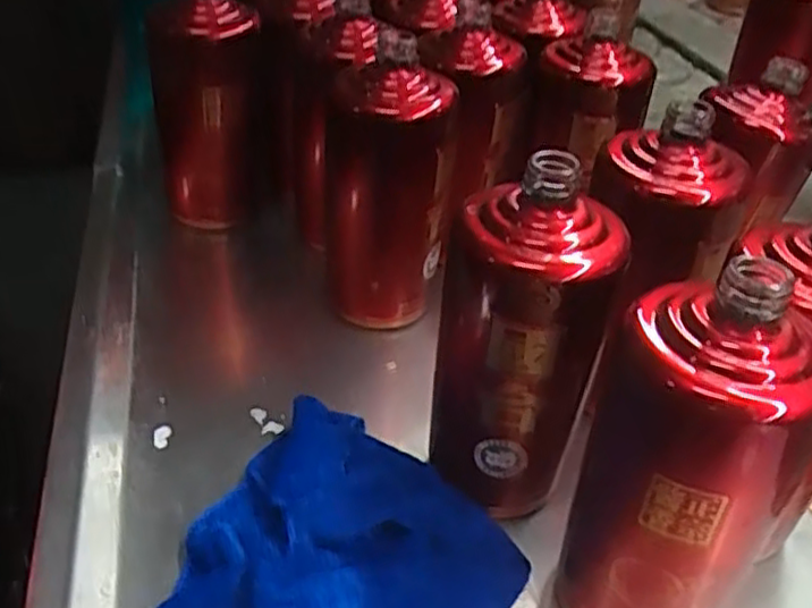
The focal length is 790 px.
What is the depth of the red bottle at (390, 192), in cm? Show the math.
Edge pixels: (394, 60), (381, 329)
Real size ≈ 18.2 cm
Size in pixels = √((394 − 381)² + (329 − 60)²) = 269 px
Depth = focal length × real size ÷ size in pixels = 790 × 18.2 ÷ 269 = 53.4 cm
